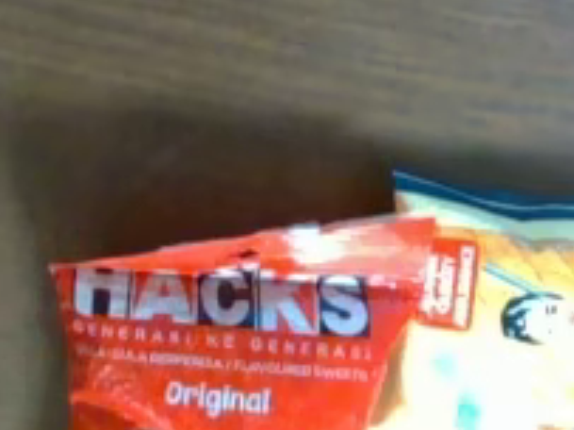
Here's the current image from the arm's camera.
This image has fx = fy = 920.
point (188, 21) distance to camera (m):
0.287
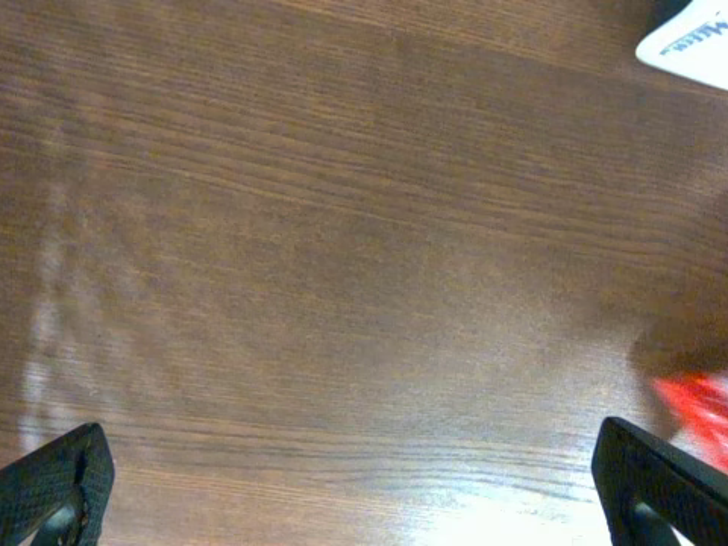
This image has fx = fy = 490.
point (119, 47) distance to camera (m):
0.264
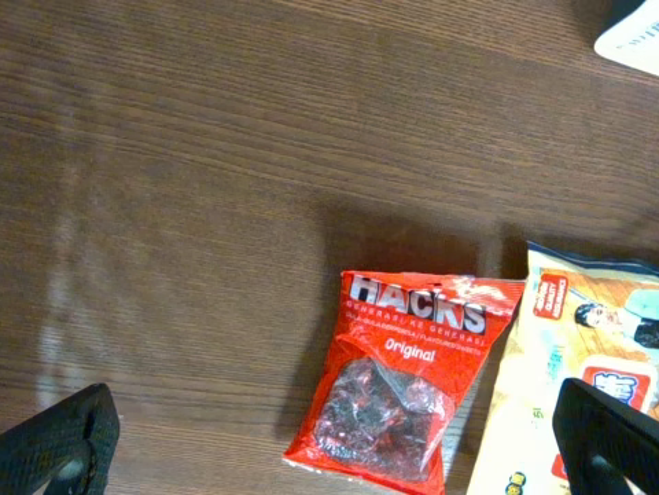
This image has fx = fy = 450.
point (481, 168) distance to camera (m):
0.294
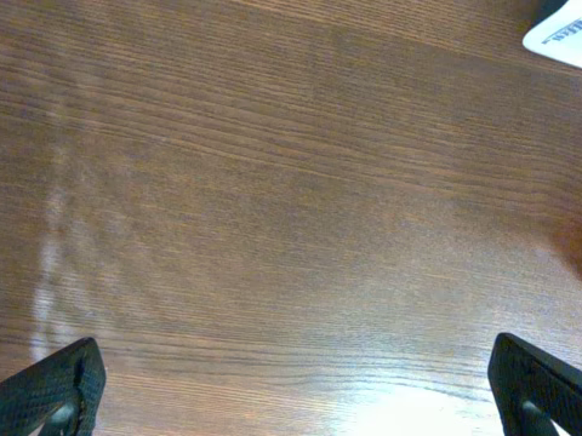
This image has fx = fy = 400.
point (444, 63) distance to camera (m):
0.285
